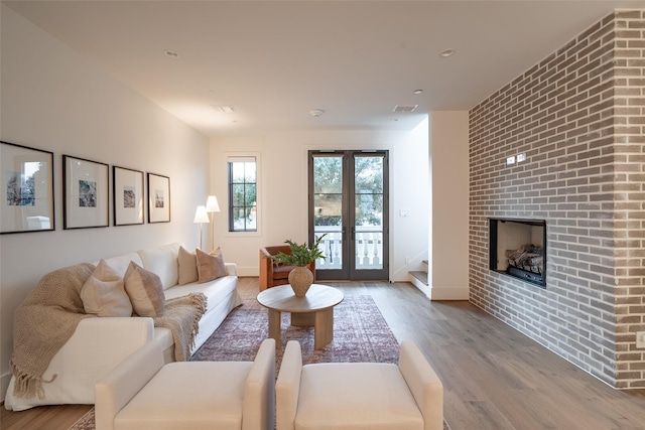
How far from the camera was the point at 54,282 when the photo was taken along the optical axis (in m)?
2.12

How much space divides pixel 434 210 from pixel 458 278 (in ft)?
3.38

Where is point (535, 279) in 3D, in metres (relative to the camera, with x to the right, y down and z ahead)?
(2.13, 0.64, 3.00)

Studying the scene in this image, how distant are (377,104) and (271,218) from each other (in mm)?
2676

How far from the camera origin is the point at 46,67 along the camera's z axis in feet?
7.74

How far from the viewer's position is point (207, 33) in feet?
7.69

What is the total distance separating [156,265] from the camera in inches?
131

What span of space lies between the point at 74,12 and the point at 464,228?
4.68m

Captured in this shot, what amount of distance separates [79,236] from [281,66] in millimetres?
2410

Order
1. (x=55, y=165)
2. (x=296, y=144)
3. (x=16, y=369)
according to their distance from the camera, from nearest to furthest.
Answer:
1. (x=16, y=369)
2. (x=55, y=165)
3. (x=296, y=144)

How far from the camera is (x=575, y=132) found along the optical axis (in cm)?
248

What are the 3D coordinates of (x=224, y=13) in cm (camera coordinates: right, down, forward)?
(-69, -141, 211)

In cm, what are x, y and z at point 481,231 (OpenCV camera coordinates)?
(210, 21, 397)

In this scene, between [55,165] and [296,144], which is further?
[296,144]

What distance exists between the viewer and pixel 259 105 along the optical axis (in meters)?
3.98

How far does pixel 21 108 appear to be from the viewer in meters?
2.17

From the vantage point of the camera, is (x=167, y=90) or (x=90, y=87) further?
(x=167, y=90)

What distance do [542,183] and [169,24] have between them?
3471 millimetres

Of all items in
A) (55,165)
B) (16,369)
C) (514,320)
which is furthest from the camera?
(514,320)

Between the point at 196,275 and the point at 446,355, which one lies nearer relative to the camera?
the point at 446,355

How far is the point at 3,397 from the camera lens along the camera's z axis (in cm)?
202

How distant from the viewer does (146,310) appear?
2.36 meters

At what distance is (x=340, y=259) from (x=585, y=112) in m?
3.90
